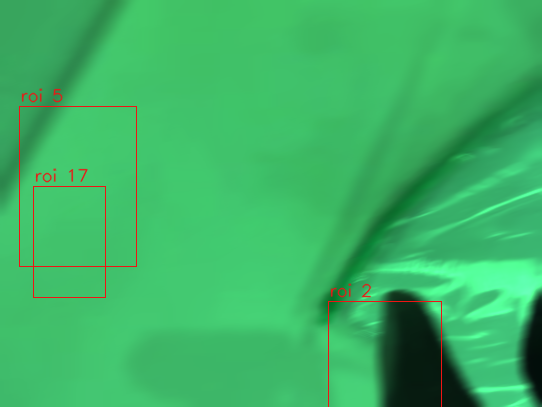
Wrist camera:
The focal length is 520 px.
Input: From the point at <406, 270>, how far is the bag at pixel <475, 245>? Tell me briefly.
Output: It comes to 48 millimeters.
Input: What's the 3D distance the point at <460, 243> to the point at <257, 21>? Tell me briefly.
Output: That's roughly 200 millimeters.
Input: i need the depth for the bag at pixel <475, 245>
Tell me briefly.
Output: Roughly 333 millimeters.
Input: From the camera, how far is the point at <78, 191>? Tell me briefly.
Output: That's 325 millimeters.
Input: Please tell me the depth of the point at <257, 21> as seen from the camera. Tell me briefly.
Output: The camera is 356 millimeters from the point at <257, 21>.
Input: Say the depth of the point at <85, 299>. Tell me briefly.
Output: The depth is 312 millimeters.
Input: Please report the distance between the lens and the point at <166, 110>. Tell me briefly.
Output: About 339 millimeters.
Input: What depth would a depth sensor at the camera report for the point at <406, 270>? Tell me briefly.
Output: About 327 millimeters from the camera.
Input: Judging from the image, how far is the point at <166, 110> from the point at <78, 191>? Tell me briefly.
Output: The distance is about 75 millimeters.
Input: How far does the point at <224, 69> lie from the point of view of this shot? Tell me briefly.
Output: Maybe 348 millimeters.
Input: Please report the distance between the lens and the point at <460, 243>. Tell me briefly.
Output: The depth is 333 millimeters.
